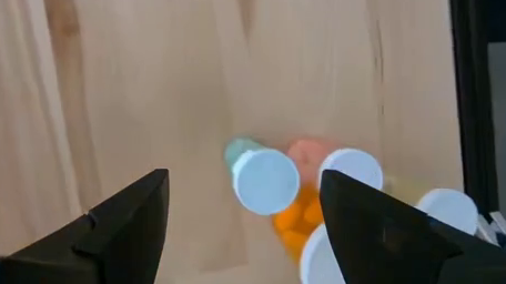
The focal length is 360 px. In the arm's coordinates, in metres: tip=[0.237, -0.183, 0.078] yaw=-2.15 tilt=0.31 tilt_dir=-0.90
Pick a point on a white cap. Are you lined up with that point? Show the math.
White cap: at (266, 176)
Spot straight below the gripper: (220, 149)
Offset right in the image ≈ 0.015 m
Offset up in the image ≈ -0.007 m
Image right, in the arm's axes = (cos(yaw), sin(yaw)) = (cos(-2.15), sin(-2.15)) = (-0.547, -0.837)
Image up, in the arm's axes = (-sin(yaw), cos(yaw)) = (0.837, -0.547)
Move = offset right × image right + offset up × image up = 0.015 × (-0.547, -0.837) + (-0.007) × (0.837, -0.547) = (-0.014, -0.009) m
Goal = tip + move = (0.237, -0.183) + (-0.014, -0.009) = (0.223, -0.192) m
Length of the move = √((-0.014)² + (-0.009)²) = 0.017 m
Lined up (within 0.02 m)? 0.017 < 0.02, so yes
